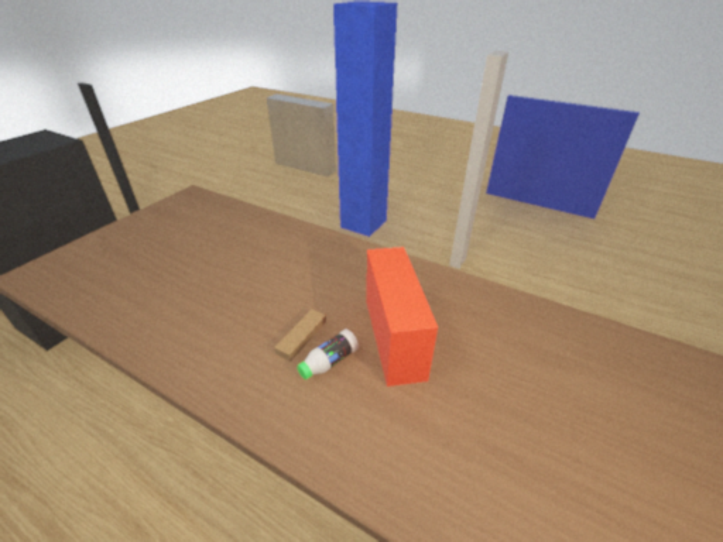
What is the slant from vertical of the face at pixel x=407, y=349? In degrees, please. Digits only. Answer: 0
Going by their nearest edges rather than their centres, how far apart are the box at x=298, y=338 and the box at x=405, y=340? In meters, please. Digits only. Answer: 0.096
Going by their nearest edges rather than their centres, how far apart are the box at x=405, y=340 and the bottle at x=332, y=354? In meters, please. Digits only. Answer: 0.041
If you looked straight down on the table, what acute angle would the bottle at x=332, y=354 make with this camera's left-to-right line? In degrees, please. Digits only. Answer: 42
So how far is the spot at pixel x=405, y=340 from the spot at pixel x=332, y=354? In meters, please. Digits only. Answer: 0.155
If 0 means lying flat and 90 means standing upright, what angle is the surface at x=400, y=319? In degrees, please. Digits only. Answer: 0
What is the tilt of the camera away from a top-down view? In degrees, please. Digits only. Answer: 52
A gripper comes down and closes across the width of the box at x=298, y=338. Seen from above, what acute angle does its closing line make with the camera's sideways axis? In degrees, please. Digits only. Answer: 29
